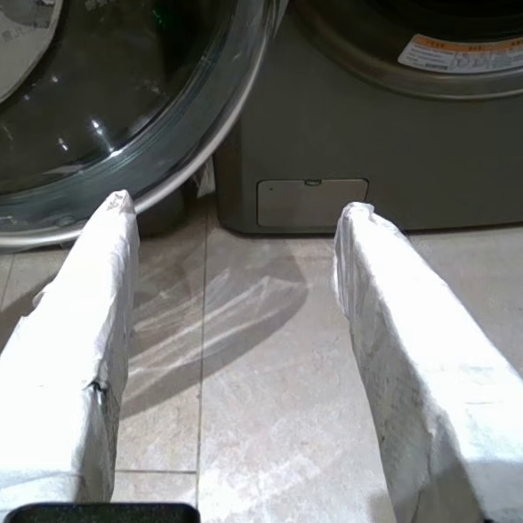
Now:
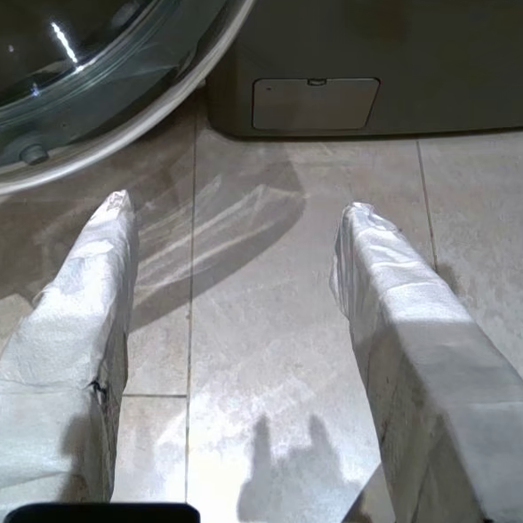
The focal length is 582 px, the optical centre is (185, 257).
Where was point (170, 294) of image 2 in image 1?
[181, 375]
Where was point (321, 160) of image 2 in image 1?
[321, 254]
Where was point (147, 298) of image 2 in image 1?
[160, 379]
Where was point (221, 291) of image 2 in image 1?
[230, 372]
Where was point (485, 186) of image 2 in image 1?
[473, 277]
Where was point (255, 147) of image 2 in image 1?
[261, 243]
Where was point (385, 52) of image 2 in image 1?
[370, 156]
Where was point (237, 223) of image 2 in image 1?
[245, 310]
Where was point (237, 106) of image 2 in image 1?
[243, 205]
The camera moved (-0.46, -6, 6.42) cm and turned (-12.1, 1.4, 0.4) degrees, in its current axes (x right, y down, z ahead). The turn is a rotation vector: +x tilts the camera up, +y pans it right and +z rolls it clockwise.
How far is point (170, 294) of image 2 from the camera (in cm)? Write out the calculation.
In image 1: (181, 375)
Lens distortion: small
Corrected for the turn = (181, 375) rotated by (12.1, -1.4, -0.4) degrees = (167, 251)
Parallax in y = 251 − 294 = -43 px
Pixels from centre = 251 − 257 = -6 px
Depth = (focal length × move down − pixels from centre × move ahead) ÷ parallax = (582 × (-6) − (-6) × 6.42) ÷ (-43) = (-3492 − (-38.52)) ÷ (-43) = -3453.48 ÷ (-43) = 80.3 cm
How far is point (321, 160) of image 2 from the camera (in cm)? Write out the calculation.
In image 1: (321, 254)
Lens distortion: small
Corrected for the turn = (321, 254) rotated by (12.1, -1.4, -0.4) degrees = (309, 129)
Parallax in y = 129 − 160 = -31 px
Pixels from centre = 129 − 257 = -128 px
Depth = (focal length × move down − pixels from centre × move ahead) ÷ parallax = (582 × (-6) − (-128) × 6.42) ÷ (-31) = (-3492 − (-821.76)) ÷ (-31) = -2670.24 ÷ (-31) = 86.1 cm
